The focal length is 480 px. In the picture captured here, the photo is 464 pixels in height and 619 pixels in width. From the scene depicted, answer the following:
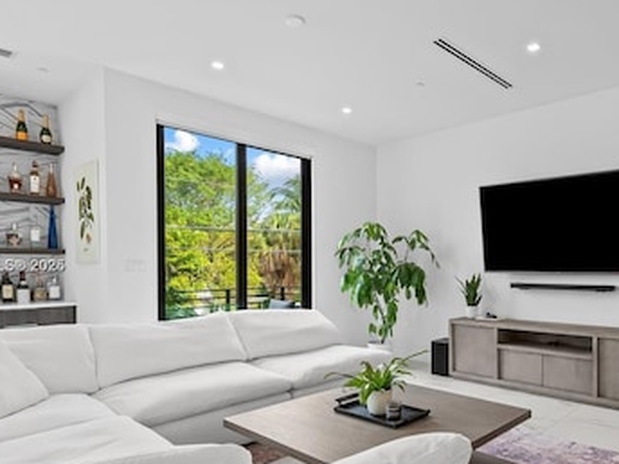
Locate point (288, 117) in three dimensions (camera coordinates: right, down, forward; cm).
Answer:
(-16, -118, 531)

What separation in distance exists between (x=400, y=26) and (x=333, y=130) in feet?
8.24

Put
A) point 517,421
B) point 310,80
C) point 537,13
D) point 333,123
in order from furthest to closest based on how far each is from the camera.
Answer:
1. point 333,123
2. point 310,80
3. point 537,13
4. point 517,421

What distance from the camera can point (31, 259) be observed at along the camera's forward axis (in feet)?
16.8

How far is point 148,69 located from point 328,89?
1.42m

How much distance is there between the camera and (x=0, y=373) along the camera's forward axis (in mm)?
2659

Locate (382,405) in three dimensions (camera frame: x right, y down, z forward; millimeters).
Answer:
(368, 862, 2304)

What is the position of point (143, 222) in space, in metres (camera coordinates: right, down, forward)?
(-1.35, -0.06, 4.51)

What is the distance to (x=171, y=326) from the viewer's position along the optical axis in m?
3.61

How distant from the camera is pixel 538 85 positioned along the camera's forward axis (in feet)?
12.9

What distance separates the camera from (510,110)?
4595 mm

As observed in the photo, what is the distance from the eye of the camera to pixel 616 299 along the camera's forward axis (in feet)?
12.3

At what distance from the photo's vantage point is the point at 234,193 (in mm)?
5291

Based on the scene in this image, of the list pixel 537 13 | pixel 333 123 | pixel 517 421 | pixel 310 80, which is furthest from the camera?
pixel 333 123

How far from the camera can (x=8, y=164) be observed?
16.9ft

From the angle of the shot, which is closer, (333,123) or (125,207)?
(125,207)

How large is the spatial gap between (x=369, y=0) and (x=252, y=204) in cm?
285

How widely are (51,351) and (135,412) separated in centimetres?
72

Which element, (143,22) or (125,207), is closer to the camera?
(143,22)

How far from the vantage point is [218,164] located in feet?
17.1

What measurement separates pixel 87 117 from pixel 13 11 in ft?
4.11

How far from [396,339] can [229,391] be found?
3.22 m
